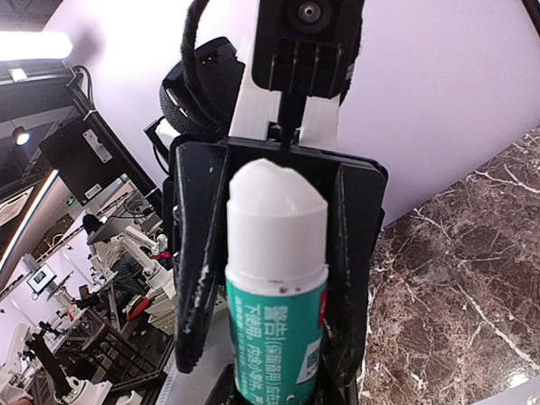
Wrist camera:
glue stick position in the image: x=278, y=318
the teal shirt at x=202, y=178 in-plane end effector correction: No teal shirt in this image.
